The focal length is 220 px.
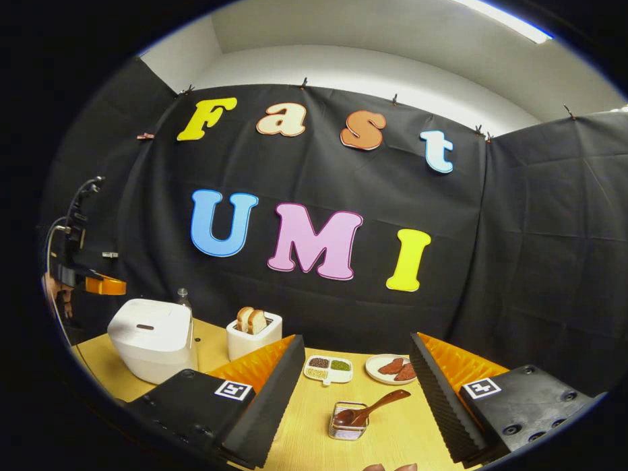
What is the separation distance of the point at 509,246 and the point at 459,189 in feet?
1.449

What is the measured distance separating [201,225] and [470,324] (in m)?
1.364

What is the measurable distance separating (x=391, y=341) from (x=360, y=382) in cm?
41.0

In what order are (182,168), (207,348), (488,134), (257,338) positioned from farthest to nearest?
(488,134)
(182,168)
(207,348)
(257,338)

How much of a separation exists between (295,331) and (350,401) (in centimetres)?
50.3

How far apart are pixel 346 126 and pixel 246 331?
3.526 ft

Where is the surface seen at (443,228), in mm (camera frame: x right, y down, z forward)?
(613, -41, 904)

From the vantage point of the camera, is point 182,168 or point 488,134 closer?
point 182,168

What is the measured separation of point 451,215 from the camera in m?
0.911

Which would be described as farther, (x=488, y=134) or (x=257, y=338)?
(x=488, y=134)

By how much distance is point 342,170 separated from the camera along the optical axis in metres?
0.933

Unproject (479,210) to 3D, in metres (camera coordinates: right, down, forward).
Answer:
(0.887, -0.166, 0.919)

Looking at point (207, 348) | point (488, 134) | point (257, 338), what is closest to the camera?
point (257, 338)

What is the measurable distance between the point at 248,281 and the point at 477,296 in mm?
1075

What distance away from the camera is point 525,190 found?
0.631 m

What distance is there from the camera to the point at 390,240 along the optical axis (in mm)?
904

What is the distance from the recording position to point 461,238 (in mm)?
900

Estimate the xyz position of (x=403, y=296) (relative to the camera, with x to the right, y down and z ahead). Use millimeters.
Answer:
(396, 315, 884)

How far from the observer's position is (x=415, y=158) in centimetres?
95.1

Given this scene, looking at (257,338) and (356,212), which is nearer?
(257,338)

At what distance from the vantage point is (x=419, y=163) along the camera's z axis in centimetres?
94.8

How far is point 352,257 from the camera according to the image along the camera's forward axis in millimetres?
905

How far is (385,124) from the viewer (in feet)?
3.197
